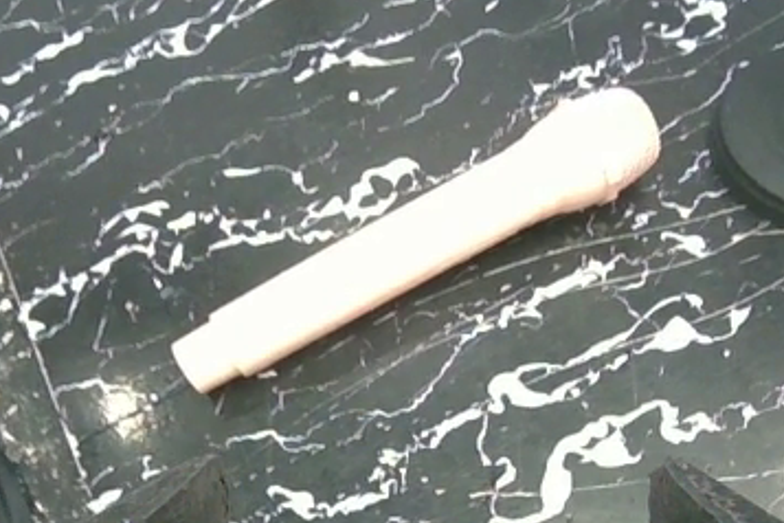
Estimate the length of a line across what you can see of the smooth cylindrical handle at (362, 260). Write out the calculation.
True span ≈ 23.2 cm
Opposite edges: (174, 353), (653, 118)
Span in the image = √((653 - 174)² + (353 - 118)²) = 534 px
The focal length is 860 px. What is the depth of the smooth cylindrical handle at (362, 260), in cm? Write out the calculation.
Distance from the camera = focal length × true span / span in the image = 860 × 23.2 / 534 = 37.4 cm
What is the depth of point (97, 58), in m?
0.483
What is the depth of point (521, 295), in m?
0.391
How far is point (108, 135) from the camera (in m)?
0.457
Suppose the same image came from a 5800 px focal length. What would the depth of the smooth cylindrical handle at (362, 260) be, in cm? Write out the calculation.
Distance from the camera = focal length × true span / span in the image = 5800 × 23.2 / 534 = 252.0 cm
